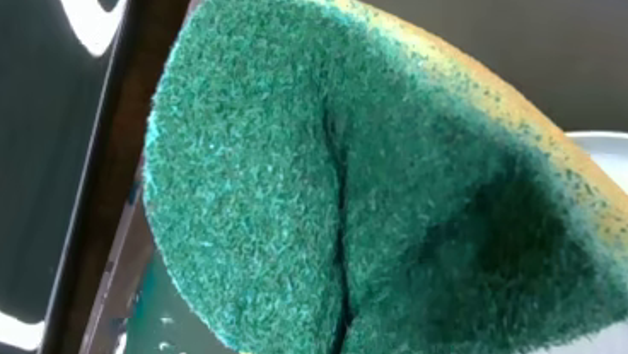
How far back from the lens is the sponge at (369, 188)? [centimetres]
7.8cm
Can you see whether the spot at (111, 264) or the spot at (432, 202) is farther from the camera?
the spot at (111, 264)
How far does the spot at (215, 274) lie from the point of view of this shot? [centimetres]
8.0cm
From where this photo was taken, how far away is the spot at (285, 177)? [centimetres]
7.8cm
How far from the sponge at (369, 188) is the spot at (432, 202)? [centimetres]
0.9cm
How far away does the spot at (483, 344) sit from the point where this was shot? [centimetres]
7.0cm
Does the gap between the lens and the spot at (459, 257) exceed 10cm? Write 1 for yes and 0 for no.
0
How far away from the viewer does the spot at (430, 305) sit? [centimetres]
7.4cm
